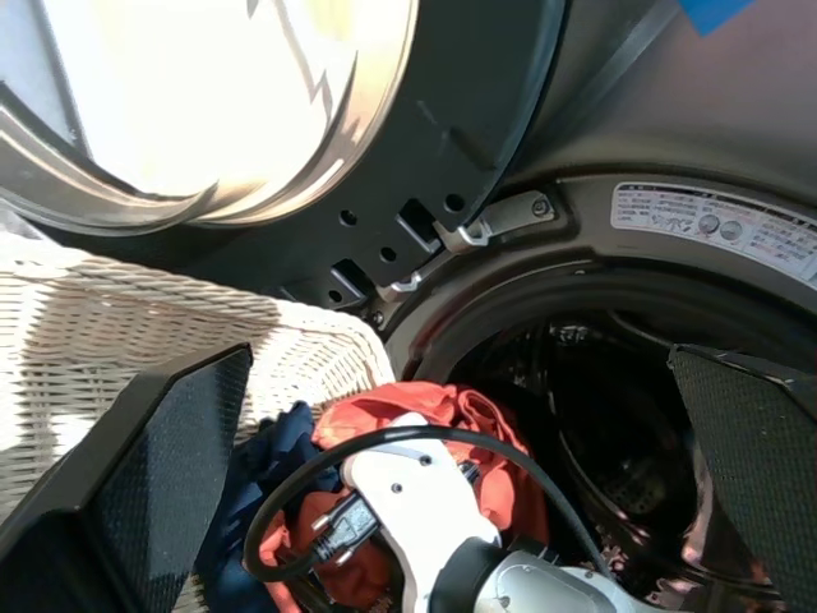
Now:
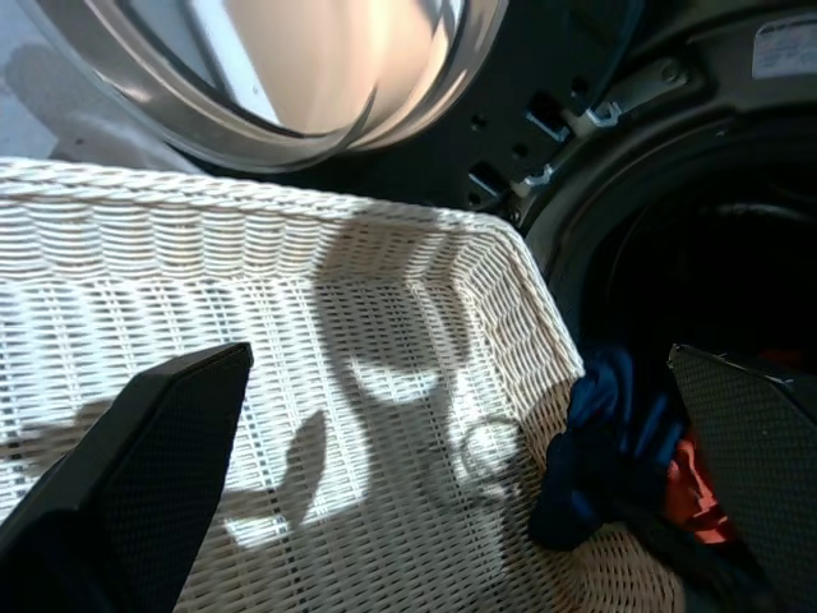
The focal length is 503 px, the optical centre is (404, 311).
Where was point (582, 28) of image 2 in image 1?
[462, 147]
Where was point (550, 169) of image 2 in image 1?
[418, 277]
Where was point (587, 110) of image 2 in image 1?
[460, 227]
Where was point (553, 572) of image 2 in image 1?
out of view
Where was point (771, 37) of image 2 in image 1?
[628, 194]
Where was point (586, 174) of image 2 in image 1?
[453, 288]
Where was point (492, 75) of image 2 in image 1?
[366, 174]
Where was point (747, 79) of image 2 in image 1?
[606, 227]
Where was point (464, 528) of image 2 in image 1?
out of view
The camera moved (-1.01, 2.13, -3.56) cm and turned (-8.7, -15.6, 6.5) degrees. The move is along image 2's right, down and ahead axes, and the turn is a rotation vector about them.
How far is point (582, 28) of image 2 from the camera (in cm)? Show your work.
Match in image 1: (462, 147)
Lens distortion: small
With the camera's turn undone = (462, 147) rotated by (8.7, 15.6, -6.5) degrees = (591, 27)
Shift in x = 591 − 582 = 9 px, too small to triangulate
Estimated depth ≈ 24.6 cm
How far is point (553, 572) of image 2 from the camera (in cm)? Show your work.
Match in image 1: out of view, so can't triangulate
Estimated depth ≈ 35.5 cm
